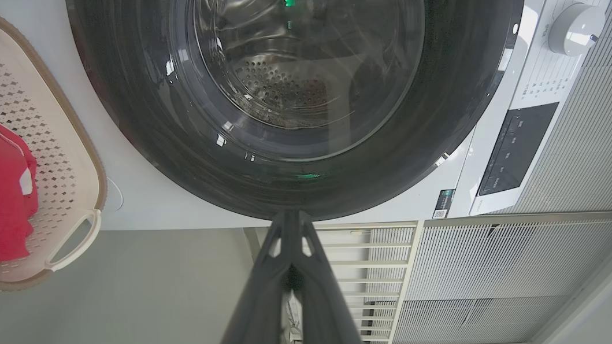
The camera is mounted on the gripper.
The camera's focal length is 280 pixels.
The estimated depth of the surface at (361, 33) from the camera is 38.2 cm.
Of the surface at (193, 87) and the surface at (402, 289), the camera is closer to the surface at (193, 87).
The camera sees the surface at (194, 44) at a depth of 38.9 cm.
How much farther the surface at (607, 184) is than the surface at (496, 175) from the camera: 107.7 cm.
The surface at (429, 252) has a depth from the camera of 185.3 cm.
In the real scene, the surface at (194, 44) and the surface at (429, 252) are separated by 190.1 cm, point to point.
